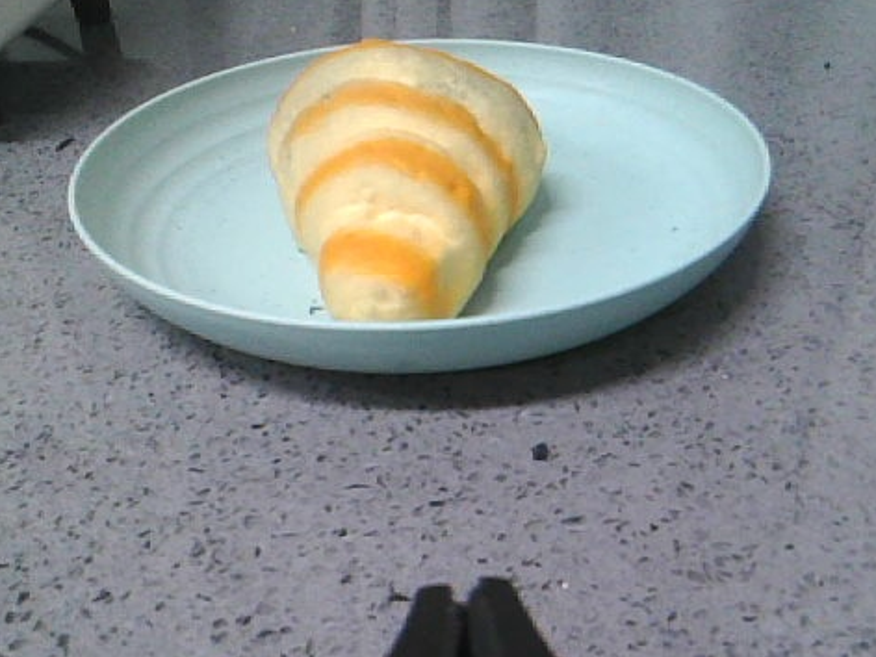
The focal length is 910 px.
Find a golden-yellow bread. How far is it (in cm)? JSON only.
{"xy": [407, 154], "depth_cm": 23.5}
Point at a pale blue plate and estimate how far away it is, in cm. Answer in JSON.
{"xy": [656, 182], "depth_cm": 29.8}
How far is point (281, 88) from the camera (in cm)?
33.8
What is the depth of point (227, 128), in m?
0.32
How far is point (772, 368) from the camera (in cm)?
22.5
